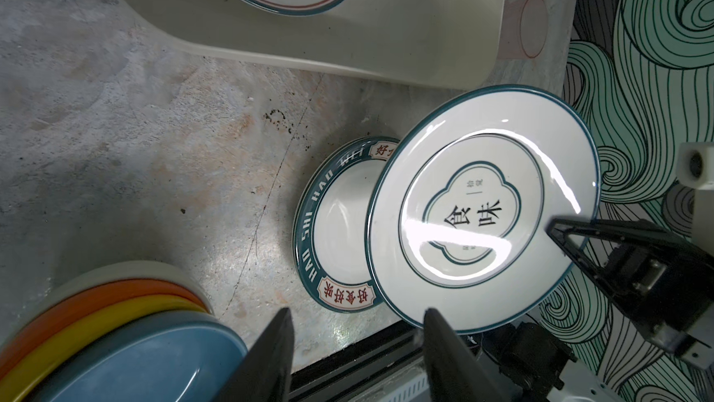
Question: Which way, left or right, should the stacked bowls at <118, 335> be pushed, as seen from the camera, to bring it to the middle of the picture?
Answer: Right.

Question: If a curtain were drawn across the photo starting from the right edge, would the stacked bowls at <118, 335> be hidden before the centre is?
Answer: No.

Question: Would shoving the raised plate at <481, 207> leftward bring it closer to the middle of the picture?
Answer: Yes.

